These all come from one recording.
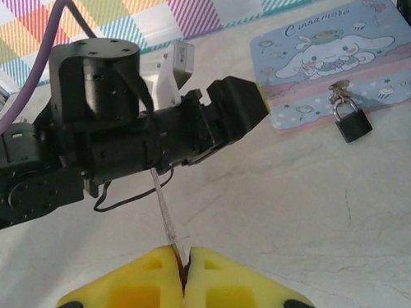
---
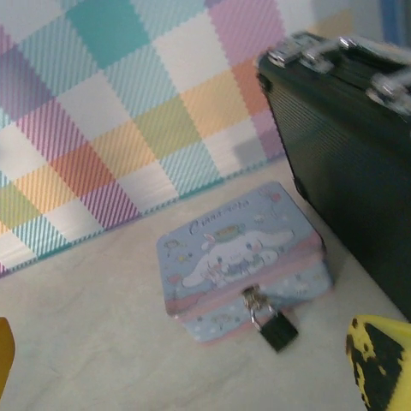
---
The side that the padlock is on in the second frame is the right.
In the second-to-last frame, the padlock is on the right.
